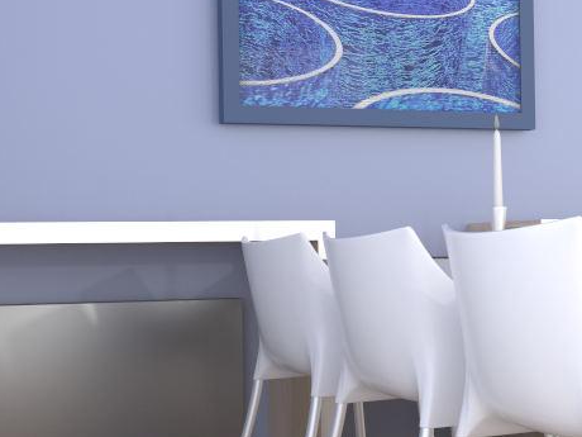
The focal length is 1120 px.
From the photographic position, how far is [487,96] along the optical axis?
4286 millimetres

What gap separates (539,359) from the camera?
77.5 inches

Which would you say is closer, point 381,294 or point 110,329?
point 381,294

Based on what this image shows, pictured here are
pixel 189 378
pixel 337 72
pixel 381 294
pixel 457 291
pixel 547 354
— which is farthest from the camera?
pixel 337 72

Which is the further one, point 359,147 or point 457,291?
point 359,147

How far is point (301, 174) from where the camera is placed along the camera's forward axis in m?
4.06

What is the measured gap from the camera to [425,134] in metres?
4.26

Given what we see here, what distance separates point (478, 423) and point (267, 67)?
1988 mm

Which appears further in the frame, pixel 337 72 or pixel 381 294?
pixel 337 72

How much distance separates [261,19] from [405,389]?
1.83 m

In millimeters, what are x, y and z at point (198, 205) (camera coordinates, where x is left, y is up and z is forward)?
(325, 44, 3902)

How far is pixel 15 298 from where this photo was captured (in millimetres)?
3647

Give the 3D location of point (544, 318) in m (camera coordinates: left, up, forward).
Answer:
(-0.43, -0.17, 1.94)

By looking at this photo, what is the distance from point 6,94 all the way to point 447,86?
1613 millimetres

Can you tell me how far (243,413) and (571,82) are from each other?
1.86m

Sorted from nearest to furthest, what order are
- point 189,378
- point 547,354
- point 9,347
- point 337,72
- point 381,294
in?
point 547,354 → point 381,294 → point 9,347 → point 189,378 → point 337,72

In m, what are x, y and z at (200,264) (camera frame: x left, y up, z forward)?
(0.32, -0.16, 3.90)

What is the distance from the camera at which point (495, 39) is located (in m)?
4.30

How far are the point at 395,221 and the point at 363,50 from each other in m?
0.64

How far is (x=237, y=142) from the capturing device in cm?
397

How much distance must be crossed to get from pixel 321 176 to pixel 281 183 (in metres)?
0.16

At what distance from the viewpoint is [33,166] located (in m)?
3.68

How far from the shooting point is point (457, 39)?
13.9ft
